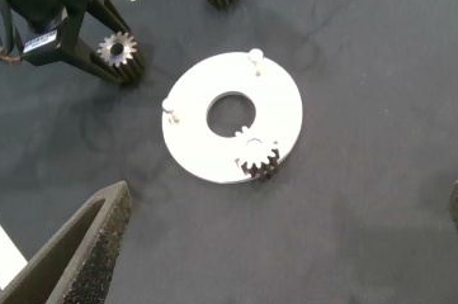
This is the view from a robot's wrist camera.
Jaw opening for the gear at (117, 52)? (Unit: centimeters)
The gear at (117, 52): about 3.1 cm.
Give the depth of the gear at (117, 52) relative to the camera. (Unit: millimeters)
411 mm, roughly.
